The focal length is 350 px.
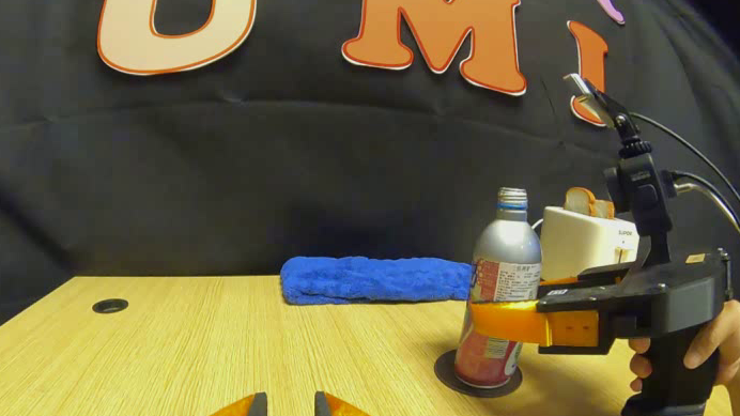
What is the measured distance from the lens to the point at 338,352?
0.319m

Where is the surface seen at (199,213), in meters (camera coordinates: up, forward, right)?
(-0.004, 0.511, -0.277)

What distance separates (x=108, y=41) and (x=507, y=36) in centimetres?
68.5

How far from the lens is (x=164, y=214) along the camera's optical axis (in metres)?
0.492

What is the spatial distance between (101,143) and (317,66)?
1.241ft

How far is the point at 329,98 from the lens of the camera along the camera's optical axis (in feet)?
1.673

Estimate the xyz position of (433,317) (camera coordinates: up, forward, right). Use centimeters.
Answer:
(-15.5, 42.1, 8.8)

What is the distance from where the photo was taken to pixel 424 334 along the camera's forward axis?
14.67 inches

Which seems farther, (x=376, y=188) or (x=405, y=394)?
(x=376, y=188)

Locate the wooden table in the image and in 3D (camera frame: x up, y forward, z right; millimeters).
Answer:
(133, 370), at (-170, 228, -216)

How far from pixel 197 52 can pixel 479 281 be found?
526 mm

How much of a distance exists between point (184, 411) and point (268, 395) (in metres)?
0.073

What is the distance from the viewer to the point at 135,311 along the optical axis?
0.363m

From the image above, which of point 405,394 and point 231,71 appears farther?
point 231,71

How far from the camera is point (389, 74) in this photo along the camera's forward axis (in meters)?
0.510

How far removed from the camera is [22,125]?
13.33 inches

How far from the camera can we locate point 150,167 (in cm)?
46.9
